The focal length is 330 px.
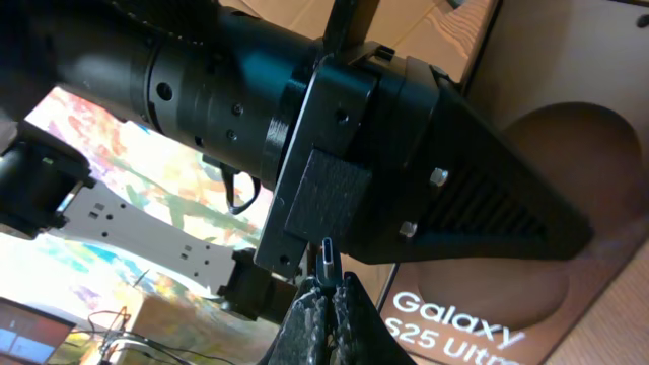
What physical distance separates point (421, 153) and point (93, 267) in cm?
165.0

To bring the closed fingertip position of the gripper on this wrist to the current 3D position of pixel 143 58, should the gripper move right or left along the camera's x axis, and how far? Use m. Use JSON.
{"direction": "left", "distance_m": 0.060}

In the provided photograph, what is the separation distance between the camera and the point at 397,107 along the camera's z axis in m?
0.090

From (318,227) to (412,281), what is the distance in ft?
0.227

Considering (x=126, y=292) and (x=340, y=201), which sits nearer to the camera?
(x=340, y=201)

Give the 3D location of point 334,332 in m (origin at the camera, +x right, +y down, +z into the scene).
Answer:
(0.003, 0.032, 0.069)

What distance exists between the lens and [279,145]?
4.11 inches

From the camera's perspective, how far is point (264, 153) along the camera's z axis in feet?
0.357

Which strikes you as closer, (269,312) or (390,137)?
(390,137)

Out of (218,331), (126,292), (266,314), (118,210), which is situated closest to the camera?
(118,210)

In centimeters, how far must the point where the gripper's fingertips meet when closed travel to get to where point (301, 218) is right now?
2.5

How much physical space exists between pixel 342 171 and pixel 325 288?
32 mm

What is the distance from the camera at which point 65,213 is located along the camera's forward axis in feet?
1.076

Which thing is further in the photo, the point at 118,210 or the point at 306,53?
the point at 118,210

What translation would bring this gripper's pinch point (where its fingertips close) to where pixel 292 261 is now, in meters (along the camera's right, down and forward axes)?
(-0.009, -0.008, 0.014)

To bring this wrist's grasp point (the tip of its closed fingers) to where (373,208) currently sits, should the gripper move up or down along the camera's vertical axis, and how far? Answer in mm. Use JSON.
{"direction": "up", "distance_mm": 26}

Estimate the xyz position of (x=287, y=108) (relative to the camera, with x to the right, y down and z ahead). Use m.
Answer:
(-0.010, -0.022, 0.102)

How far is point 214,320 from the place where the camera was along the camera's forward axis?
5.375 ft

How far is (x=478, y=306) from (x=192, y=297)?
159.9 cm

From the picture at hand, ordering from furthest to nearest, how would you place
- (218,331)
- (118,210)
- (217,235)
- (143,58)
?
(218,331) > (217,235) > (118,210) > (143,58)

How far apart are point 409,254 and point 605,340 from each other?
239 millimetres

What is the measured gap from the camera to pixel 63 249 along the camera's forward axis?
1299 millimetres

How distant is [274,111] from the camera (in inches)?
4.11

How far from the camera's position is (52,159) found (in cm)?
31.0

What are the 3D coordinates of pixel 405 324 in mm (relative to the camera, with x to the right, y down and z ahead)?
(41, 70, 159)

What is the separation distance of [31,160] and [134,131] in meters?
0.721

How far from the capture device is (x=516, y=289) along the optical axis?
0.142m
